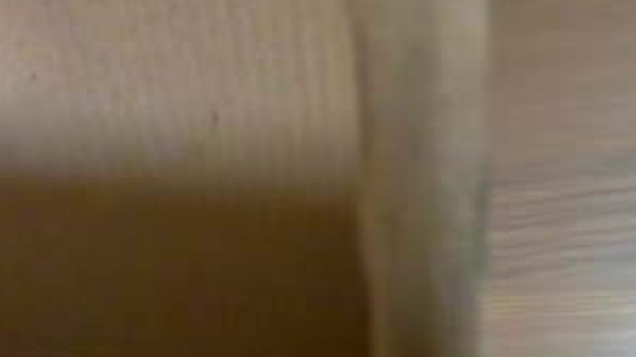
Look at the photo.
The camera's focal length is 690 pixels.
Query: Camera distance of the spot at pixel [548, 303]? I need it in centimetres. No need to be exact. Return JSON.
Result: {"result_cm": 27}
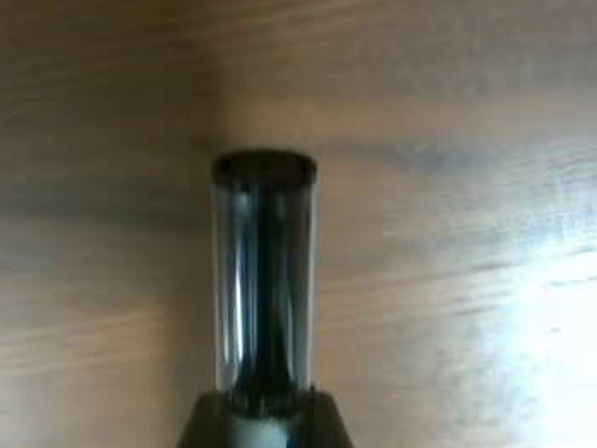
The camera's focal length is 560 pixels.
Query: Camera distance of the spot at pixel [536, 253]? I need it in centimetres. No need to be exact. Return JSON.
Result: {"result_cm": 11}
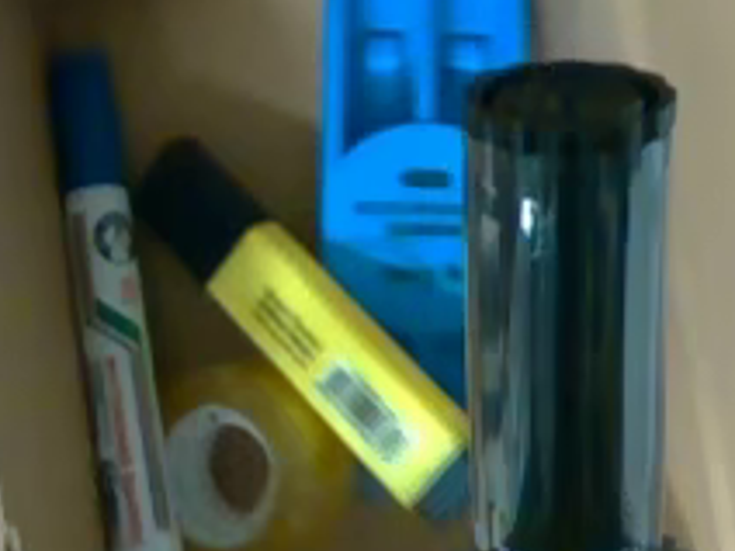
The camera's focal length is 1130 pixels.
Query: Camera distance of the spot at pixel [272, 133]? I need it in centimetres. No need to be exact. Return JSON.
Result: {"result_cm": 32}
